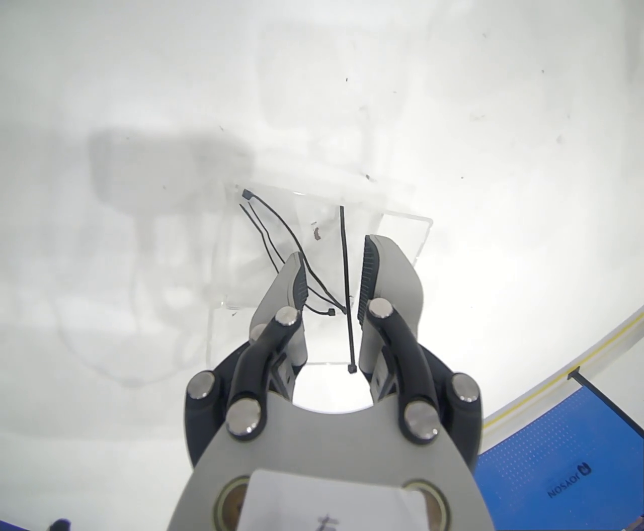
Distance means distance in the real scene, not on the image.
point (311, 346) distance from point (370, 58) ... 18.0 centimetres
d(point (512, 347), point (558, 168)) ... 19.7 centimetres
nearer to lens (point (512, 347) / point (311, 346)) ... point (311, 346)
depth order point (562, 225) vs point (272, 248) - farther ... point (562, 225)
